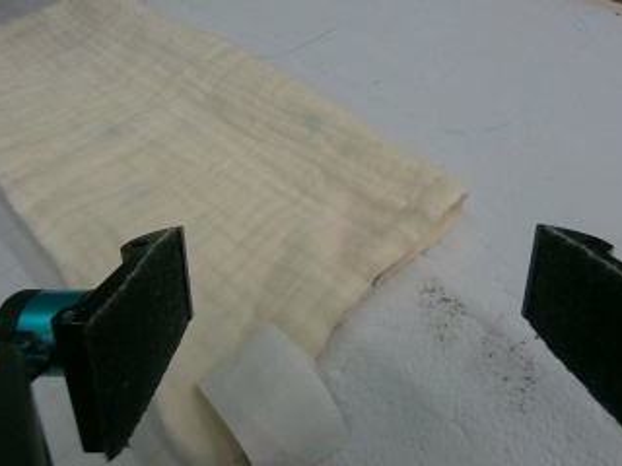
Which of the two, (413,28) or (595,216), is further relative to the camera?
(413,28)

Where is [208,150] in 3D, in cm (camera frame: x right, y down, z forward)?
(-5.0, -4.1, 20.9)

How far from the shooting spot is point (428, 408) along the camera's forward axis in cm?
13.6

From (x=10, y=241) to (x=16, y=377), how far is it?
0.150 meters

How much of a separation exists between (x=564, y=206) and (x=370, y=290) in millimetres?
102

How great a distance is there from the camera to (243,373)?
0.140 metres

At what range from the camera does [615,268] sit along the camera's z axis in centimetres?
7.3

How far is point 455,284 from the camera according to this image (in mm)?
164

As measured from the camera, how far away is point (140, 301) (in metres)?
0.077

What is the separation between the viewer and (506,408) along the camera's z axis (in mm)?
136

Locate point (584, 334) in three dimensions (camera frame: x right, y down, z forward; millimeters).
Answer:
(52, 19, 80)

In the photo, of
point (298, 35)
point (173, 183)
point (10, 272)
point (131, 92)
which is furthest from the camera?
point (298, 35)

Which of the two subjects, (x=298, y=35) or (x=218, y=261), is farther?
(x=298, y=35)

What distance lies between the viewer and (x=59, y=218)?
18.3cm

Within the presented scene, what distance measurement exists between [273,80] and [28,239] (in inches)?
5.22

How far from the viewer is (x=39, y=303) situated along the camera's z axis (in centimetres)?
7.3

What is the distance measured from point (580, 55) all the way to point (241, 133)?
0.730 ft
